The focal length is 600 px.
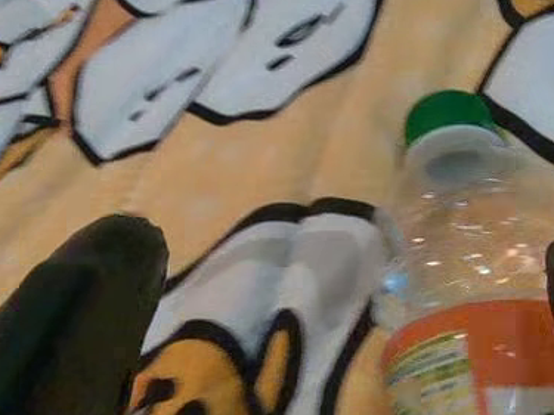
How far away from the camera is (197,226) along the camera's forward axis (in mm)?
200

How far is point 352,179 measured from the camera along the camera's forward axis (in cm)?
18.1

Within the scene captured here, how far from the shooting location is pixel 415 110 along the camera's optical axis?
186 millimetres

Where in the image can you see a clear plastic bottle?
(479,325)

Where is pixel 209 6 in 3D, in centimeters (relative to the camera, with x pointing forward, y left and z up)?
(31.5, 3.5, 10.5)

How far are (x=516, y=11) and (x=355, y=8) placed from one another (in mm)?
69

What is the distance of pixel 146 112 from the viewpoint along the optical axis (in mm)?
270

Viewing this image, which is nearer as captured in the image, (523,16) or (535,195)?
(535,195)

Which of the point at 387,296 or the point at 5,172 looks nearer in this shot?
the point at 387,296

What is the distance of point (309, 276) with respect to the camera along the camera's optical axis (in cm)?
16.4

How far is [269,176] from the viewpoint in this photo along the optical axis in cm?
20.0

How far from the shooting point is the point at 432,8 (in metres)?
0.22

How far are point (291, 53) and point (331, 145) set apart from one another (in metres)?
0.07

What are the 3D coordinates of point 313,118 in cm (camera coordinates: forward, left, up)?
(21.0, -1.3, 3.1)

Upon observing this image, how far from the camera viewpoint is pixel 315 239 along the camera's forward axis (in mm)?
171

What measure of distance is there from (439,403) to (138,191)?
0.14 meters

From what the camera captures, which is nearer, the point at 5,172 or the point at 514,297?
the point at 514,297

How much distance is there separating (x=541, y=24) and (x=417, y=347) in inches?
4.78
